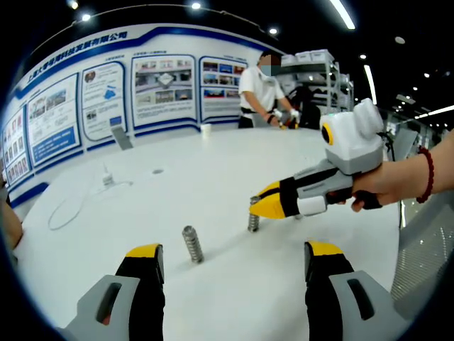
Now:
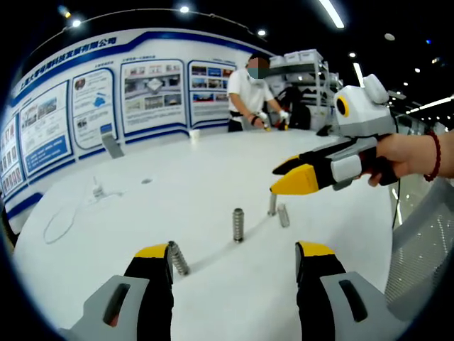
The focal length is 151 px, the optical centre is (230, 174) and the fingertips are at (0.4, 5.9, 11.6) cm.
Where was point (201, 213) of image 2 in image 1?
[213, 203]
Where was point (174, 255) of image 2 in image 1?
[190, 241]
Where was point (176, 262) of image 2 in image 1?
[192, 248]
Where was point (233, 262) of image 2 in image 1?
[246, 252]
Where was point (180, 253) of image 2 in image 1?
[197, 240]
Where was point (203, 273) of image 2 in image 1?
[215, 261]
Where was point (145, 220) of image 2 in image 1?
[155, 209]
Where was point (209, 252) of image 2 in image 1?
[223, 241]
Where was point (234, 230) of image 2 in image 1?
[249, 220]
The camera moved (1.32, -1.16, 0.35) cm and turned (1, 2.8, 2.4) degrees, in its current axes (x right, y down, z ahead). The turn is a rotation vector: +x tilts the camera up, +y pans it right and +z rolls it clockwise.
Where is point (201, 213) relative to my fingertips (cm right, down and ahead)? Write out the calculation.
Same point in image 1: (213, 203)
Lens distortion: small
With the camera's turn undone = (213, 203) rotated by (-1, -2.8, -2.4) degrees = (207, 207)
Disparity in x = 207 - 201 = 6 px, too small to triangulate
Estimated depth ≈ 28.3 cm
Right of the camera ≈ -5.8 cm
Down from the camera ≈ 7.7 cm
Offset = (right, down, depth) - fingertips = (-5.8, 7.7, 28.3) - (0.4, 5.9, 11.6) = (-6.2, 1.8, 16.7) cm
Between the fingers? no
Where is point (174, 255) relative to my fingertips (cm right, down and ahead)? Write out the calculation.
Same point in image 1: (190, 241)
Lens distortion: too large to triangulate
Estimated depth ≈ 14.1 cm
Right of the camera ≈ -6.3 cm
Down from the camera ≈ 9.0 cm
Offset = (right, down, depth) - fingertips = (-6.3, 9.0, 14.1) - (0.4, 5.9, 11.6) = (-6.7, 3.1, 2.5) cm
Between the fingers? no
